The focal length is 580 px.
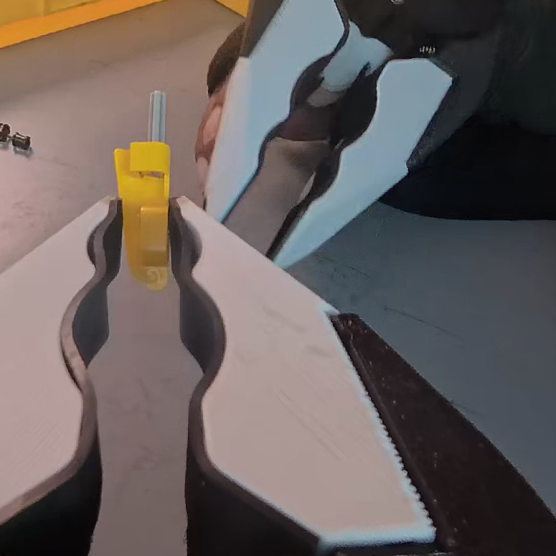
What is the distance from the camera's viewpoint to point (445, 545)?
0.228ft

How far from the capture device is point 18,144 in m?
0.284

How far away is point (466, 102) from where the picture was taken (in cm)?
22.9

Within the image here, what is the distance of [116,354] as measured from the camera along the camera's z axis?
0.225m

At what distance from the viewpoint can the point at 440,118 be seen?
8.84 inches

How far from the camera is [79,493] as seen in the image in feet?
0.222

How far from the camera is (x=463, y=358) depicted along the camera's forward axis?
10.79 inches

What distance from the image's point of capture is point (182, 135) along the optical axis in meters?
0.330
